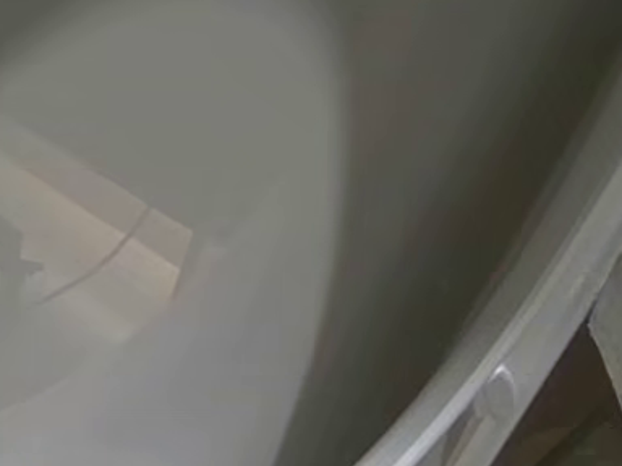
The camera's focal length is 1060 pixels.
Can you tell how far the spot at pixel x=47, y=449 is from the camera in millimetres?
235mm
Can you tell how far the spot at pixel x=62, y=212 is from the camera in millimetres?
193mm
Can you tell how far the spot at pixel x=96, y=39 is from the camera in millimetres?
177mm
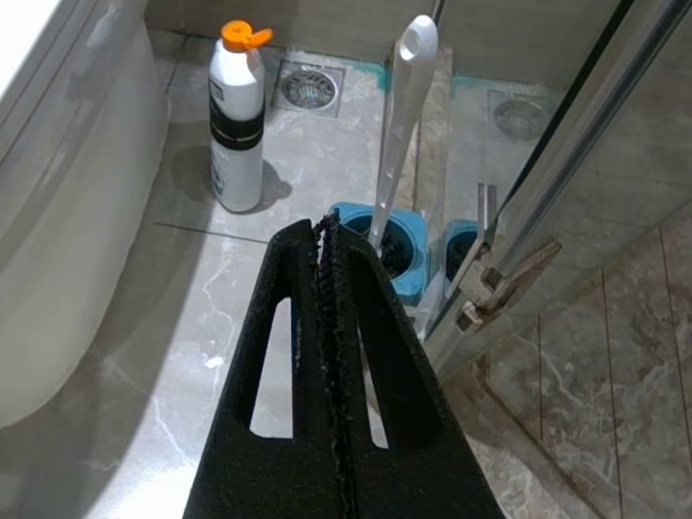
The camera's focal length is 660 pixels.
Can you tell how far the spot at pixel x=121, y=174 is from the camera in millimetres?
738mm
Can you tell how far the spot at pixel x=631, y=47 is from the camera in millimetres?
322mm
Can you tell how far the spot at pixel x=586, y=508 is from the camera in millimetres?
690mm
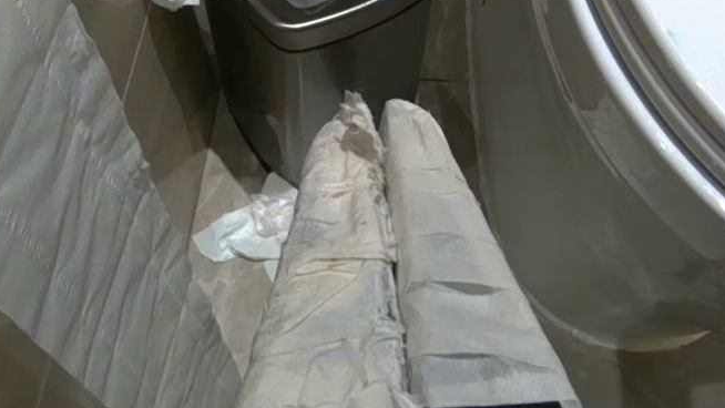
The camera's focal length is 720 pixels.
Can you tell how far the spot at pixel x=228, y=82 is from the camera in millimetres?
762mm
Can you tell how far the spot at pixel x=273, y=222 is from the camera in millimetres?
831mm
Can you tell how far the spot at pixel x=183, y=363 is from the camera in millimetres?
438mm
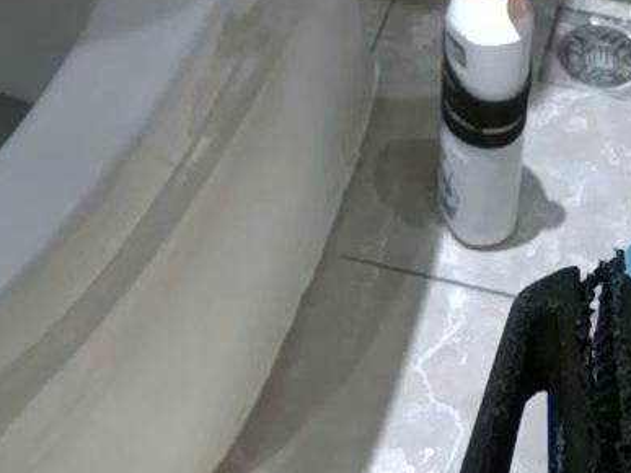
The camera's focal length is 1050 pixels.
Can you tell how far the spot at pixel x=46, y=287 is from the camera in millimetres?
410mm
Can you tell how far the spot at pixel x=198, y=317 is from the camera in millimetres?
666mm
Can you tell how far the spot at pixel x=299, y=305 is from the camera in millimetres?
827mm
